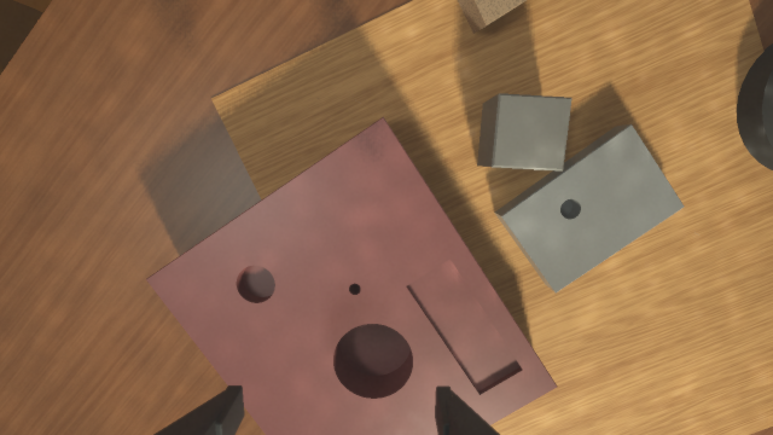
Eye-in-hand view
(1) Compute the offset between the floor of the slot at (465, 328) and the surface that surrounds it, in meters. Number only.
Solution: 0.004
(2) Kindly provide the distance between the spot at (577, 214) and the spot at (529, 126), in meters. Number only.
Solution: 0.069
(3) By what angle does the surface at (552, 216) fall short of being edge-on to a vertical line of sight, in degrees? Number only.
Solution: 90
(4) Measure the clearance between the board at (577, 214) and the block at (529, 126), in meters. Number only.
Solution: 0.007
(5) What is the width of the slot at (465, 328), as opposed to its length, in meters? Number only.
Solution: 0.030
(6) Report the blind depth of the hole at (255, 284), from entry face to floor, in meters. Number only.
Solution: 0.010
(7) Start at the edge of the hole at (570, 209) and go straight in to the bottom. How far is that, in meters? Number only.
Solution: 0.011
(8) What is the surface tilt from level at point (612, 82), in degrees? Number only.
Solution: 0
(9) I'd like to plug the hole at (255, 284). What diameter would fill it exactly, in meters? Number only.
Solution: 0.023
